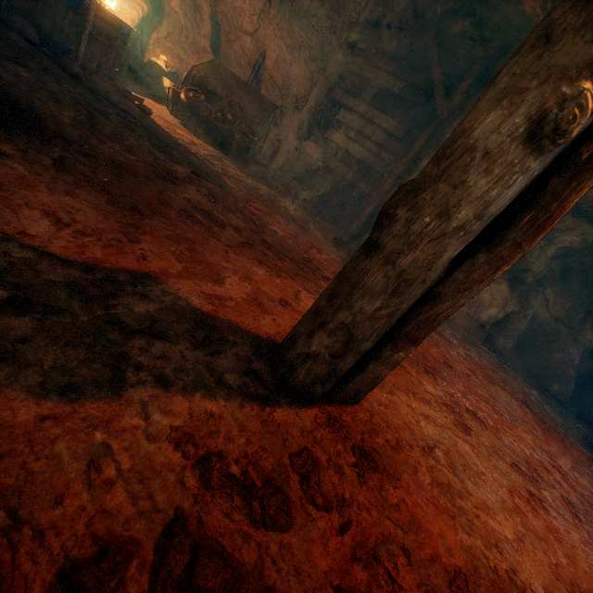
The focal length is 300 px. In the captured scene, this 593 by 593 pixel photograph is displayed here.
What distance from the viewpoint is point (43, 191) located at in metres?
1.48

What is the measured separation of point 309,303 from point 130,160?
6.19 ft

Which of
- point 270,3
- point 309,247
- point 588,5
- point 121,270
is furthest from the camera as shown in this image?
point 270,3

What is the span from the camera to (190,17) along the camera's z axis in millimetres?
7449

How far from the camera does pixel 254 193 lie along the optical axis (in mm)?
4480

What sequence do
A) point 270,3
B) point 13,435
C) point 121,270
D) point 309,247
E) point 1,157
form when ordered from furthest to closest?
point 270,3 > point 309,247 > point 1,157 > point 121,270 > point 13,435

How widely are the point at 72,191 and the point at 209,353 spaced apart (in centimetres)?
124

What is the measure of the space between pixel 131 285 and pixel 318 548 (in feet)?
3.98

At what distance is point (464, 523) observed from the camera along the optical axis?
4.38ft

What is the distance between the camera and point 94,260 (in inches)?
52.2

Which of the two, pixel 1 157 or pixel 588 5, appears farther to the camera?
pixel 1 157

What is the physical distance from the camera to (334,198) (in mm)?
8539

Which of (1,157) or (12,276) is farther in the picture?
(1,157)

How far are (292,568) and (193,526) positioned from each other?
0.29 meters

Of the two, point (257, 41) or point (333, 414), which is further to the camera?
point (257, 41)

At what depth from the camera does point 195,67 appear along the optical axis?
17.2 feet

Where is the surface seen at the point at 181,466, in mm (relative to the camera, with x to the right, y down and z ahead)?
(-326, 480, 837)

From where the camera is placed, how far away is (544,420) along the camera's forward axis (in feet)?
12.4

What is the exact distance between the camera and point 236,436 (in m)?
1.02

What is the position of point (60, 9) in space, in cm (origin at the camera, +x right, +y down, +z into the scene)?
(-302, -367, 380)

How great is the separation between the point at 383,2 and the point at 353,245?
5590mm

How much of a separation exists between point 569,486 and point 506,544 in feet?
5.64

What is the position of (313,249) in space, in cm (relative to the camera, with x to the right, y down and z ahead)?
(21, -58, 367)
